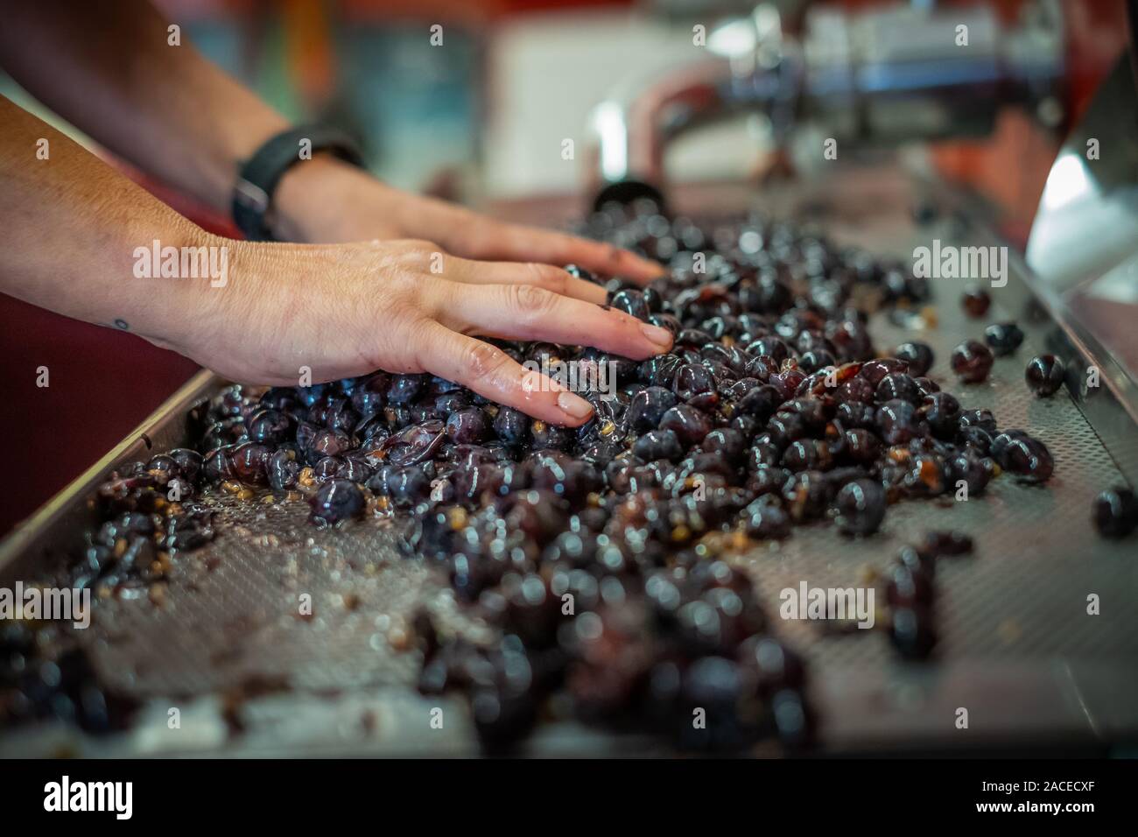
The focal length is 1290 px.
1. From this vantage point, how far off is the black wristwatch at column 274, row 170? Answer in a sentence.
It's about 532mm away.
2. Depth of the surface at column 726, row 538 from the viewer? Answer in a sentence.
It's roughly 359mm from the lens.
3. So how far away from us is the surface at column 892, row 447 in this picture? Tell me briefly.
387mm.
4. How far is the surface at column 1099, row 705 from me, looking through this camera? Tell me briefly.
307mm.
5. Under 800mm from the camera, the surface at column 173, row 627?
Yes.
